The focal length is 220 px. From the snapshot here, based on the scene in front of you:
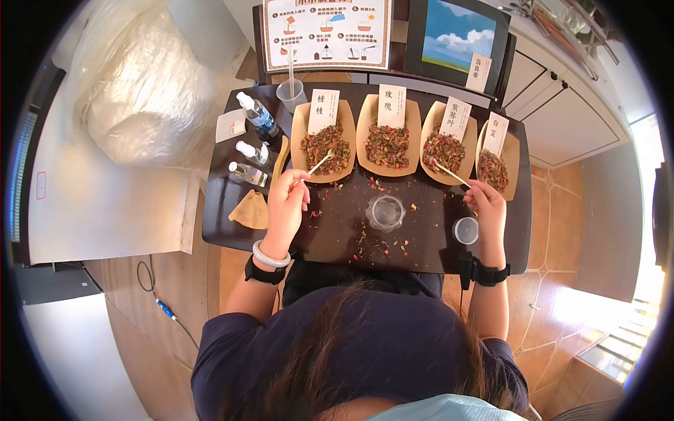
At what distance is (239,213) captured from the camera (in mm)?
415

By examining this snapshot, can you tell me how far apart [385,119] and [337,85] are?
0.124 m

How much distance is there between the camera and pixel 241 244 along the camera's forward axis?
0.441 metres

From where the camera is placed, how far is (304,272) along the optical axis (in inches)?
17.40

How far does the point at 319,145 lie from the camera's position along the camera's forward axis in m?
0.406

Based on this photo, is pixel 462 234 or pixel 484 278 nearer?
pixel 484 278

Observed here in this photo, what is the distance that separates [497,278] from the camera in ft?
0.927

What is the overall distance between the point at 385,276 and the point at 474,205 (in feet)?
0.720

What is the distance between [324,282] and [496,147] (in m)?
0.483

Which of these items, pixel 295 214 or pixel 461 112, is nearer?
pixel 295 214

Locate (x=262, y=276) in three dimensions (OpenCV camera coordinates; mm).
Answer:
(-125, 94, 319)

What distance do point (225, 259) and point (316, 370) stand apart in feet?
3.783

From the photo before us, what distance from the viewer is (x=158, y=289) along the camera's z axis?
113.1 cm

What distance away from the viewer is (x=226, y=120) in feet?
1.428

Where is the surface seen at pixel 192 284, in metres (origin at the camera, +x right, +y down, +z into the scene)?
(-0.971, 0.441, 1.109)

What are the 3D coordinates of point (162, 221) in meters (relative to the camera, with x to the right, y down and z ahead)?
(-1.219, 0.031, 1.095)

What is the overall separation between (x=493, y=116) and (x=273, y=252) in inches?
20.38

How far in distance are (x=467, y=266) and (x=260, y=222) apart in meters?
0.404

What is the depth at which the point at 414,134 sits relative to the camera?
385 mm

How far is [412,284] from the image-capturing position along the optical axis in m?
0.408
